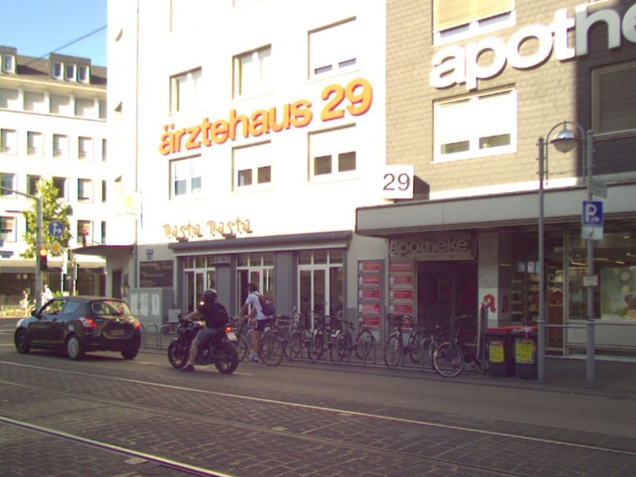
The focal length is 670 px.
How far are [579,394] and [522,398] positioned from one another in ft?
4.75

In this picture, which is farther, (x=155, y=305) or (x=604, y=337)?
(x=155, y=305)

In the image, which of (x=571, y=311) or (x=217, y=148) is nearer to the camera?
(x=571, y=311)

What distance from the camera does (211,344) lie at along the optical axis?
13000 millimetres

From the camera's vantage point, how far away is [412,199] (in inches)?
691

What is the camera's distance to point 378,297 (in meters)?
18.9

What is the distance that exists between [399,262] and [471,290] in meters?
2.50

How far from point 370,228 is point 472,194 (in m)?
2.70

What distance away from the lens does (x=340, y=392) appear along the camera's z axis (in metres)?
10.9

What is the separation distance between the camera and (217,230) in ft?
75.6

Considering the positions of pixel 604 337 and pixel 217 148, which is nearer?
pixel 604 337

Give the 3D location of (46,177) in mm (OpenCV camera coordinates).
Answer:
(-19948, -4375, 48199)

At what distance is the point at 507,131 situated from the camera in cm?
1702

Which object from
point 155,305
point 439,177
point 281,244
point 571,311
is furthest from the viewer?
point 155,305

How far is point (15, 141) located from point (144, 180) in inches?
1056

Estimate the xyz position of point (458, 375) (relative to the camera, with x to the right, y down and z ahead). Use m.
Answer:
(2.77, 2.64, 13.41)

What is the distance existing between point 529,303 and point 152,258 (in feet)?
44.9

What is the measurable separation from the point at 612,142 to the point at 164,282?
15.7 meters

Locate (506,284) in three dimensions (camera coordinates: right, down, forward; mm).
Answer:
(4684, 1144, 17178)

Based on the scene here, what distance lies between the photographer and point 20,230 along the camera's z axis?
46992mm

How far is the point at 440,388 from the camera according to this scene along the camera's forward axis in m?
11.9

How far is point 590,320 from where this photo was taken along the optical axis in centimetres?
1723

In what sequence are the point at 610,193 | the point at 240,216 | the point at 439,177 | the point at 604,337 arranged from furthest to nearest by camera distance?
the point at 240,216
the point at 439,177
the point at 604,337
the point at 610,193
